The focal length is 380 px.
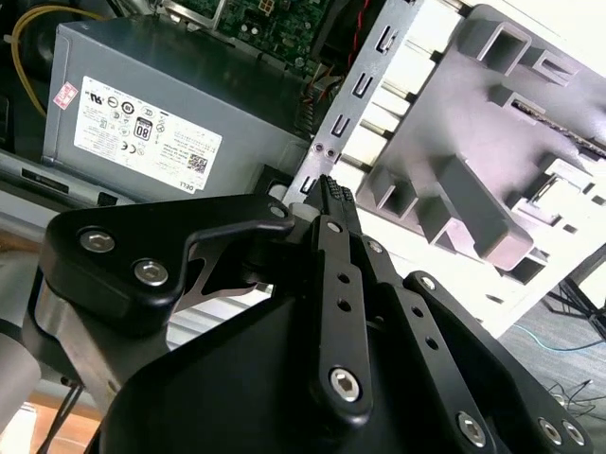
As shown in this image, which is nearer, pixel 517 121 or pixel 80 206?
pixel 80 206

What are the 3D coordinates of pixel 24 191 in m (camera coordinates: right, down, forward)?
(-0.167, -0.020, 0.222)

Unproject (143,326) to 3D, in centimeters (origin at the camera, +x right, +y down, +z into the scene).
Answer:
(-3.0, 1.9, 7.1)

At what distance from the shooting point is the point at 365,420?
6.0 cm

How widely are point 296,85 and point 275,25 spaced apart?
0.052 meters

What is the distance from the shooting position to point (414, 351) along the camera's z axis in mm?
79

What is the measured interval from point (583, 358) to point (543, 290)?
179.4 cm

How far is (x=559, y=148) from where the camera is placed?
0.359 meters

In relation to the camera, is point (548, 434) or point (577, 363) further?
point (577, 363)

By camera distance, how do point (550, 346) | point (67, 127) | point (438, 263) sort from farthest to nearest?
point (550, 346)
point (438, 263)
point (67, 127)

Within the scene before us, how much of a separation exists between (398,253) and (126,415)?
412mm

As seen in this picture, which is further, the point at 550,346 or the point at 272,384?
the point at 550,346

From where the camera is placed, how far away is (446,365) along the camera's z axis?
7.8 centimetres

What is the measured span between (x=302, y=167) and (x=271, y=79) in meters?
0.118

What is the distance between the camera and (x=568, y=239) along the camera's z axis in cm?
42.1

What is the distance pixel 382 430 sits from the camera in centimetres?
6.6

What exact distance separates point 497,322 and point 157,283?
0.523 metres

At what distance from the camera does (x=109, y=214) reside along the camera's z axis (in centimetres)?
8.3

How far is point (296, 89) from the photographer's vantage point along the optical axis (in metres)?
0.299

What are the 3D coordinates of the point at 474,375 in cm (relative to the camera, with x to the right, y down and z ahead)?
(4.4, 3.8, 9.4)

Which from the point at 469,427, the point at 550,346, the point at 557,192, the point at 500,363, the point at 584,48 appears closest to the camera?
the point at 469,427

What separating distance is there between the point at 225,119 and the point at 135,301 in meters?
0.155

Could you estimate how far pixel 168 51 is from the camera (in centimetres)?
22.6
